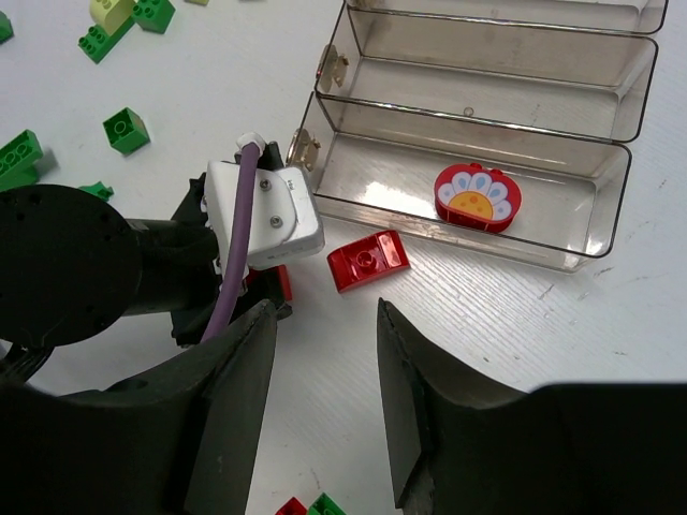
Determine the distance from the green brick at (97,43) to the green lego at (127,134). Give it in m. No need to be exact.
Approximately 0.14 m
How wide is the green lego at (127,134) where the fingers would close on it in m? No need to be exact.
Approximately 0.04 m
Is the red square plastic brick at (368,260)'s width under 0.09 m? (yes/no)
Yes
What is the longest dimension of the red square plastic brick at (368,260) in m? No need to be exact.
Approximately 0.06 m
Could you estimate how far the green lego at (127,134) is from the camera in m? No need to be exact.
Approximately 0.41 m
